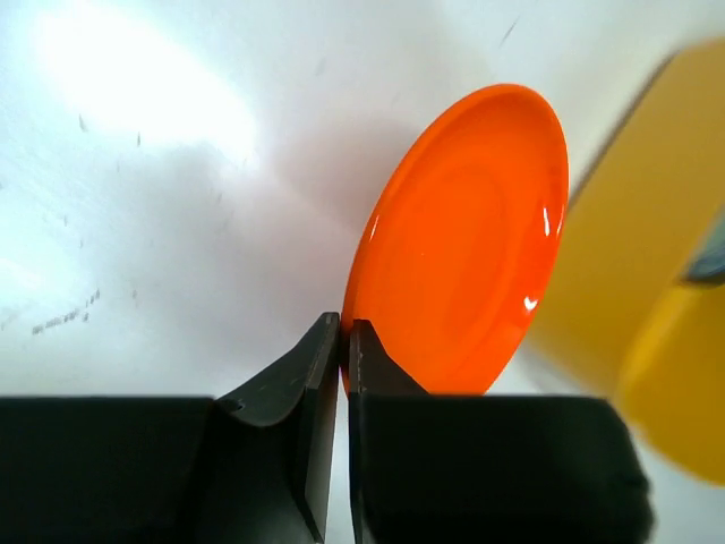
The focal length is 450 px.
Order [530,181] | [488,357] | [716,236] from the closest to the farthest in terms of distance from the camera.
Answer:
[530,181] → [488,357] → [716,236]

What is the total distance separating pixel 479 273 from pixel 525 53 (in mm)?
184

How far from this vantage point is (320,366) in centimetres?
9.8

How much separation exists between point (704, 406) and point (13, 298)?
0.499 meters

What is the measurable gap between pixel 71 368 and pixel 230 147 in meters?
0.155

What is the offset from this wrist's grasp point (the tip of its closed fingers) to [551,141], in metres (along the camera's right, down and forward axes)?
(0.088, -0.075, 0.042)

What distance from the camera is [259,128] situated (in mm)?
255

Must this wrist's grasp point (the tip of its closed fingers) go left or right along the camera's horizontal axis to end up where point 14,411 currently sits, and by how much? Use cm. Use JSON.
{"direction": "left", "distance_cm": 2.0}

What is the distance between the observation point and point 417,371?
0.203m

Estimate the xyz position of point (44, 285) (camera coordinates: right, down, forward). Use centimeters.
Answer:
(-17.1, 0.5, 23.7)

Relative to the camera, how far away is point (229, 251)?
0.266 metres

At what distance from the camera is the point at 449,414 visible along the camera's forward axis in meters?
0.033

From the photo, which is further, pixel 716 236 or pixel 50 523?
pixel 716 236

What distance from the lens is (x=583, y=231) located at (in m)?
0.310

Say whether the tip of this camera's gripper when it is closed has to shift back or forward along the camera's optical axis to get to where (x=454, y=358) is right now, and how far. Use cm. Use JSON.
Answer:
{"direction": "forward", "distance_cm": 7.1}

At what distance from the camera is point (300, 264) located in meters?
0.284

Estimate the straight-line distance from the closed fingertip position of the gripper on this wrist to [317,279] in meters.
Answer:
0.143

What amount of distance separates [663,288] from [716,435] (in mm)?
197

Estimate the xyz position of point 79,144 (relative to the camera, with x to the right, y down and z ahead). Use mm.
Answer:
(-145, -68, 227)

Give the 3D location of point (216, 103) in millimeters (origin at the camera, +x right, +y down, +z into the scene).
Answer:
(-80, -95, 244)

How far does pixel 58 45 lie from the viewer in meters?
0.214

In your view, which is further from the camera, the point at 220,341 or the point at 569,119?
the point at 569,119

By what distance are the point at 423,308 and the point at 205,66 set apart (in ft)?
0.571

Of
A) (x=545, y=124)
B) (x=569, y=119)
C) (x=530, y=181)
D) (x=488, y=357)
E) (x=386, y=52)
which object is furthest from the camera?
(x=569, y=119)

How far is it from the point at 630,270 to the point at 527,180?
0.367ft

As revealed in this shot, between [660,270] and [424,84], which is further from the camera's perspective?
[424,84]

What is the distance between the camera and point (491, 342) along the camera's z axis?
0.230 metres
